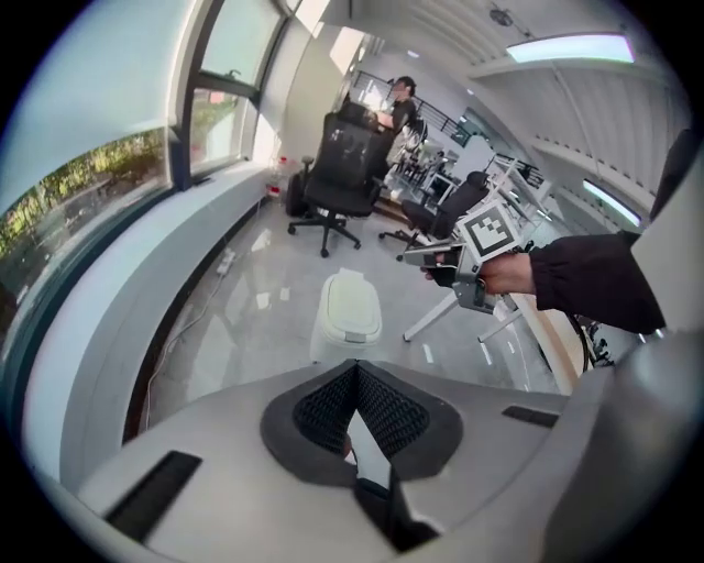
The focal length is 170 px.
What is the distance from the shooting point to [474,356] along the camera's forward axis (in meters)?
1.093

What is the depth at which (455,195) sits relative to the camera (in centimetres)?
143.7

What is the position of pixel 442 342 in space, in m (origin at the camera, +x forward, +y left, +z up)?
(1.091, -0.663, -0.465)

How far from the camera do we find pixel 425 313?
1.237 meters

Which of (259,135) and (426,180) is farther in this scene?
(426,180)

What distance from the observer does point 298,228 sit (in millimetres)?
1425

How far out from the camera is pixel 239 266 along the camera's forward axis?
3.065ft

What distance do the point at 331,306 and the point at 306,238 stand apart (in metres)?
1.002

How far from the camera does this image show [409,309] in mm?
1214

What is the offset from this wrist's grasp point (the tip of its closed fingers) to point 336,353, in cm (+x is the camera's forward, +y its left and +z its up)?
(43.7, 6.4, -20.4)

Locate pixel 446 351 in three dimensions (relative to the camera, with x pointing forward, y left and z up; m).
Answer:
(1.044, -0.669, -0.516)

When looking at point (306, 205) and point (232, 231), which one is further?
point (306, 205)

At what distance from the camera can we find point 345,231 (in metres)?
1.434

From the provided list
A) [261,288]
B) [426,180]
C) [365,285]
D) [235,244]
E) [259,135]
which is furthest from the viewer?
[426,180]

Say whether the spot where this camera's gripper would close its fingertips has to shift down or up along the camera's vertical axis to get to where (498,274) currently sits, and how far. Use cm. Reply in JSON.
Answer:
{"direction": "up", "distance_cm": 6.1}

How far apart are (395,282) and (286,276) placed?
2.843ft

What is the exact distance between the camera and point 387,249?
67.82 inches

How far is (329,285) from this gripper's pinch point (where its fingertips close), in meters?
0.488

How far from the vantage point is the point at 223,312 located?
718 mm

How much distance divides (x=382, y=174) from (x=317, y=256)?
115.8cm

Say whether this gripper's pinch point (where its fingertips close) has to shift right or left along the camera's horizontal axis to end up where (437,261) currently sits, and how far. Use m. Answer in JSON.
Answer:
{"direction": "right", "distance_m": 0.129}

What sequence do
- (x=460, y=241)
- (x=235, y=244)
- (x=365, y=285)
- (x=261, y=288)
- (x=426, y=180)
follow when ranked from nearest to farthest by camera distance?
(x=460, y=241)
(x=365, y=285)
(x=261, y=288)
(x=235, y=244)
(x=426, y=180)

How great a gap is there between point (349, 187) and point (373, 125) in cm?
55.1

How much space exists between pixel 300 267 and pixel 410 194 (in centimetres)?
324.7

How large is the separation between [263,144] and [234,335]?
1661 mm

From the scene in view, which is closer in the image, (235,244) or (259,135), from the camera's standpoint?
(235,244)

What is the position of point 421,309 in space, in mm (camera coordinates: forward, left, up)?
(1259, -555, -242)
